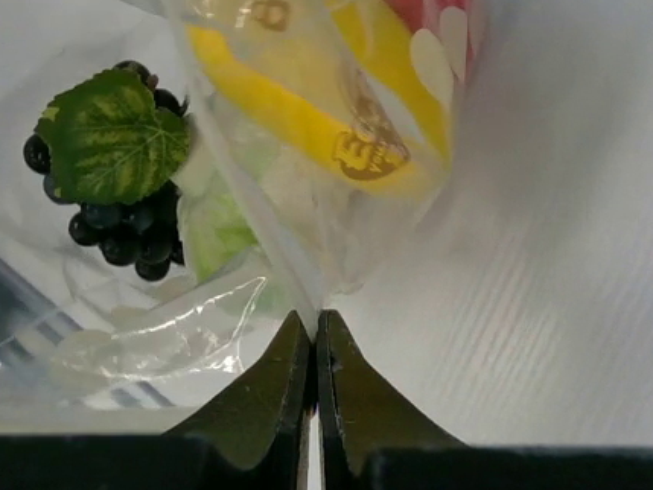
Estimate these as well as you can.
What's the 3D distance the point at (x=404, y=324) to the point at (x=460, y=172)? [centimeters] Approx. 7.9 centimeters
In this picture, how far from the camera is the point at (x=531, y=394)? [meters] Approx. 0.265 meters
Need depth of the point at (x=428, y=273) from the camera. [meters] Approx. 0.289 meters
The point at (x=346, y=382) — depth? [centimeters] Approx. 9.6 centimeters
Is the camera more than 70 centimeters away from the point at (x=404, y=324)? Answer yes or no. No
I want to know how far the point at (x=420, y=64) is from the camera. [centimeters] Approx. 19.8 centimeters
